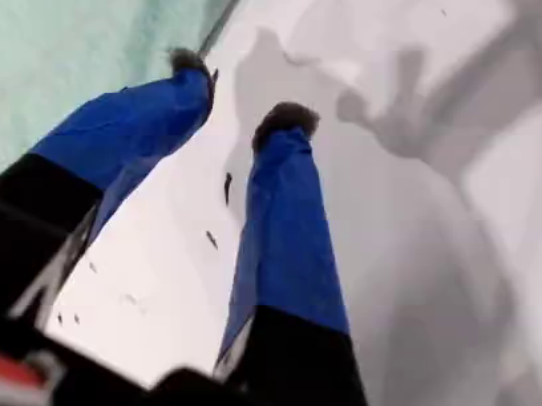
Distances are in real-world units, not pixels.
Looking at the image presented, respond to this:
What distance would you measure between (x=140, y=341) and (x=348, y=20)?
15.7 cm

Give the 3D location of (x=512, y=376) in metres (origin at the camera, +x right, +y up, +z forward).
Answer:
(0.065, -0.047, 0.179)

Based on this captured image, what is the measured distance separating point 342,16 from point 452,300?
8.5 cm

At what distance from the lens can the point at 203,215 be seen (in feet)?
0.755

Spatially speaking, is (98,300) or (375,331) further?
(98,300)

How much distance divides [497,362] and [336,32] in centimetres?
10.1

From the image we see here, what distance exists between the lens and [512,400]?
18.1 centimetres

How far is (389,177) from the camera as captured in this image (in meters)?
0.184

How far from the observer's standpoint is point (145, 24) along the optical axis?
21.3cm

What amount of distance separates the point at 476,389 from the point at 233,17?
0.427 feet

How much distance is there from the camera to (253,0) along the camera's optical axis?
0.194 m

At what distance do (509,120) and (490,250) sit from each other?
0.115 ft

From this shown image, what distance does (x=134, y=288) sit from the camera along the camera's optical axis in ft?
0.852

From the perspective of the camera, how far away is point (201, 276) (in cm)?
23.8

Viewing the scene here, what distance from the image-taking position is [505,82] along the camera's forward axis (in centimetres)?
16.0

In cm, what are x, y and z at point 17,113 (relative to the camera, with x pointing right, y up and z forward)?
(-10.3, 3.7, 26.3)

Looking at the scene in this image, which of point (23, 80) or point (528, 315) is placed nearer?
point (528, 315)

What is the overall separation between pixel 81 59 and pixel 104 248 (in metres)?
0.077

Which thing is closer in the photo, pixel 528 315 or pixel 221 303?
pixel 528 315

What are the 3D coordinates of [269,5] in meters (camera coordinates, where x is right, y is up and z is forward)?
(-0.001, 0.059, 0.192)

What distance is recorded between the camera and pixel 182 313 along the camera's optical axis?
0.816ft
